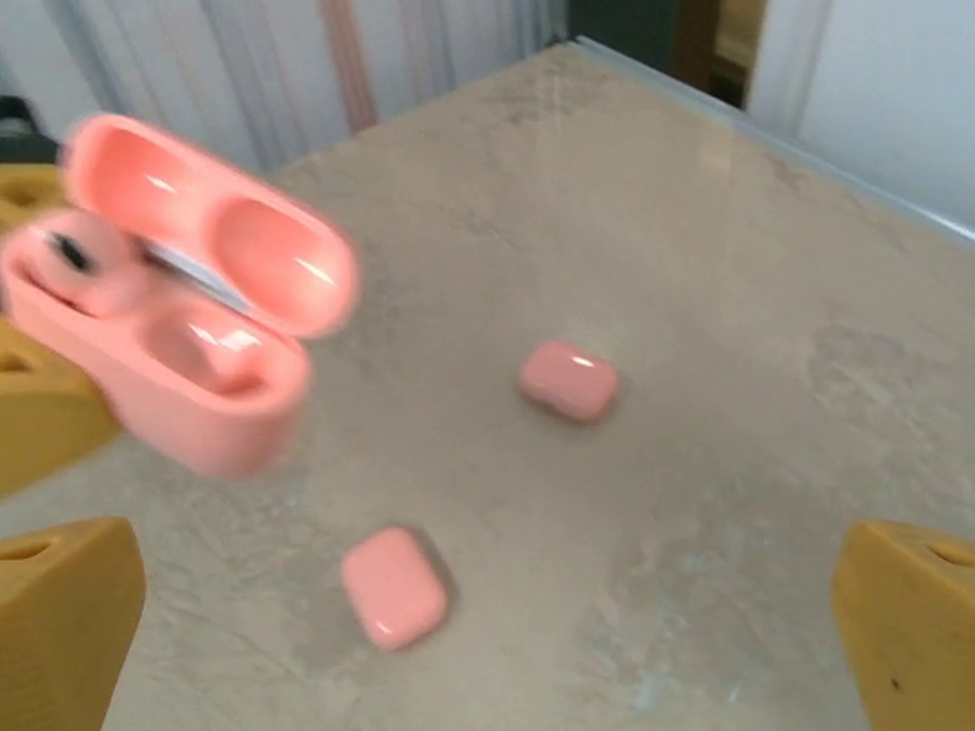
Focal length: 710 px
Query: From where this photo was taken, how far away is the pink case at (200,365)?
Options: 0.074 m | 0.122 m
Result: 0.122 m
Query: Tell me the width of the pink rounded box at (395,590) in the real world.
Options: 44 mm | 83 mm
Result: 44 mm
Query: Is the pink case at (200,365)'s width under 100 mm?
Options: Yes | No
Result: Yes
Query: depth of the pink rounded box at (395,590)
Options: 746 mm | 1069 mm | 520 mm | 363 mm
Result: 363 mm
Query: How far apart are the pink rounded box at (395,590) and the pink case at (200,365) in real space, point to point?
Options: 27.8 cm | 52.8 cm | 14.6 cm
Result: 27.8 cm
